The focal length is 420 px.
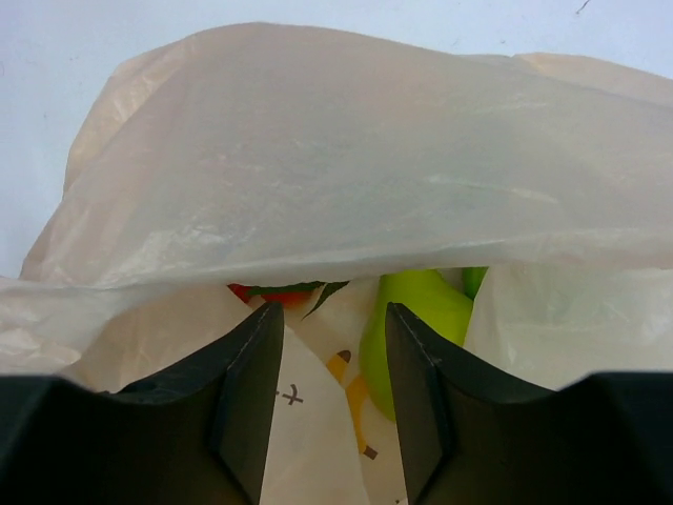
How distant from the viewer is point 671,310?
0.236 m

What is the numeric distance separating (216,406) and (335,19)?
0.283 metres

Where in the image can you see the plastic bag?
[369, 158]

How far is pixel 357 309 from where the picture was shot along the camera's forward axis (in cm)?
23.2

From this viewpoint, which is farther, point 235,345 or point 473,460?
point 235,345

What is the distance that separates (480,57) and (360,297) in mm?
179

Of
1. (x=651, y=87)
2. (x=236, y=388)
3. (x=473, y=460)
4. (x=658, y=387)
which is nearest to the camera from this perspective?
(x=658, y=387)

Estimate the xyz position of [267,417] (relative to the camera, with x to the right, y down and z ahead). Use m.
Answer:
(-0.019, 0.049, 0.122)

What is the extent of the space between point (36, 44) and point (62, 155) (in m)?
0.088

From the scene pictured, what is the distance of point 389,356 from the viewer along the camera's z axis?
137 mm

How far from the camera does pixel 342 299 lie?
231mm

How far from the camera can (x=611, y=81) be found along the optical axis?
0.873 ft

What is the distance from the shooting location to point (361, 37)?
0.886 feet

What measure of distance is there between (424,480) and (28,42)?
1.209 feet

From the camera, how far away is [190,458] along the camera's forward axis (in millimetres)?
61

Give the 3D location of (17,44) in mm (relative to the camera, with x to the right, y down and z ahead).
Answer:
(-224, -146, 291)

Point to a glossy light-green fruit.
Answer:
(433, 302)

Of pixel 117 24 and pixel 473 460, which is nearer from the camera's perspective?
pixel 473 460

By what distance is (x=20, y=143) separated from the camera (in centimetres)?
27.8
